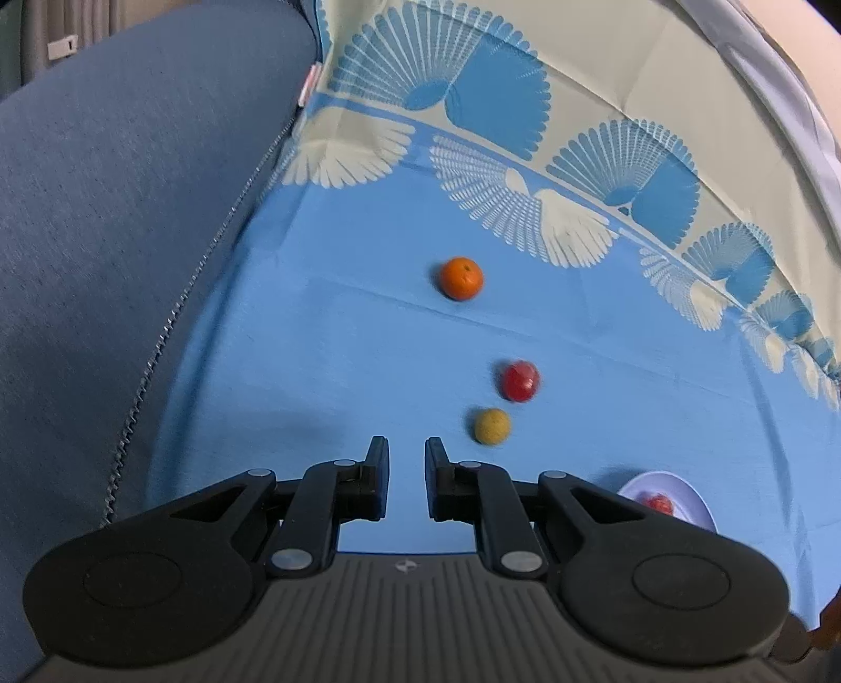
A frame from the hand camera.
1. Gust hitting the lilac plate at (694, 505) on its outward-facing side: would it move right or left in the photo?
left
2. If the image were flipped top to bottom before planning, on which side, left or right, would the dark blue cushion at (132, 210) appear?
left
